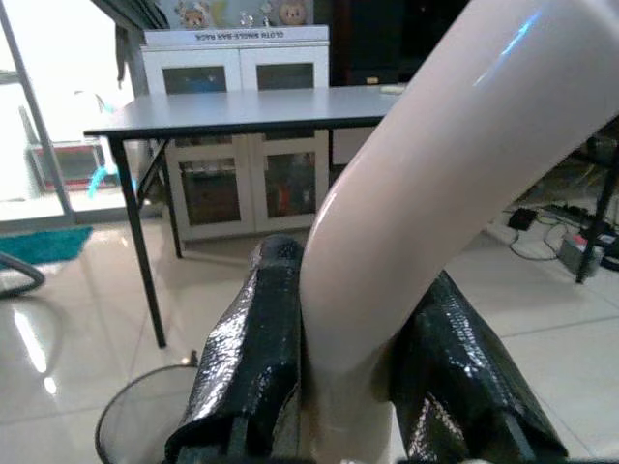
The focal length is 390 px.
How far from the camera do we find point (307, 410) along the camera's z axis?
0.073 metres

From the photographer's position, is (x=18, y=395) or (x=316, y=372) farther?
(x=18, y=395)

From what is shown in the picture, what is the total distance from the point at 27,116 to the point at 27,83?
0.478ft

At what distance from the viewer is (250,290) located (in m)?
0.065

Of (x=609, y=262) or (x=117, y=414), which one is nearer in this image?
(x=117, y=414)

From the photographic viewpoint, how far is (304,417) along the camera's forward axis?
74 millimetres

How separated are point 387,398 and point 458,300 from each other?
24mm

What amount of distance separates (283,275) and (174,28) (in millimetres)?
1655

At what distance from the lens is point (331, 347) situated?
63mm

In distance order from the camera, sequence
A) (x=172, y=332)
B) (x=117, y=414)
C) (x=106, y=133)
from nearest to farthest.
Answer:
1. (x=117, y=414)
2. (x=106, y=133)
3. (x=172, y=332)

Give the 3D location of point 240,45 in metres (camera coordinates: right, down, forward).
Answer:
(-0.216, -0.596, 1.280)

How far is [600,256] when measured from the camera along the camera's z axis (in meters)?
1.273

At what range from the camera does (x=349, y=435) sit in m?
0.078

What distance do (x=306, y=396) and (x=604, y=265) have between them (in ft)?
5.366

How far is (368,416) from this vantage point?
0.246 feet

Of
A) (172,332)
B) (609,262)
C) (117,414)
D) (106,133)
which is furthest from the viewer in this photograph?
(609,262)

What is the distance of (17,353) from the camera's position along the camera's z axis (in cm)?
108.3

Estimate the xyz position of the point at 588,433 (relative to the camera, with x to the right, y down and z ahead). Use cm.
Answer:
(60.5, 44.2, 83.3)

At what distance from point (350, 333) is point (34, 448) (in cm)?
109.7

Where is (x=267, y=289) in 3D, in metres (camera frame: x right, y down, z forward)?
(-0.006, 0.010, 0.064)

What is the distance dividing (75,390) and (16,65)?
4.097ft

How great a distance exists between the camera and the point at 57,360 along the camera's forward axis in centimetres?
105.3

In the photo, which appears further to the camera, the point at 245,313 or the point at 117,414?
the point at 117,414
